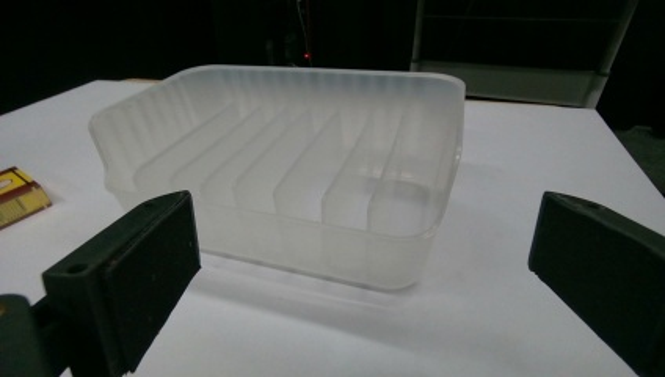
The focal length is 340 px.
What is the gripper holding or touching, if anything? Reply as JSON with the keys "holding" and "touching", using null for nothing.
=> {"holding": null, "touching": null}
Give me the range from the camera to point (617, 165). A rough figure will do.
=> roughly 31 cm
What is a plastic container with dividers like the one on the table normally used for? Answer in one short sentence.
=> It is used to store small items and keep them separated.
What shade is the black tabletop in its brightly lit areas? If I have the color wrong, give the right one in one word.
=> White
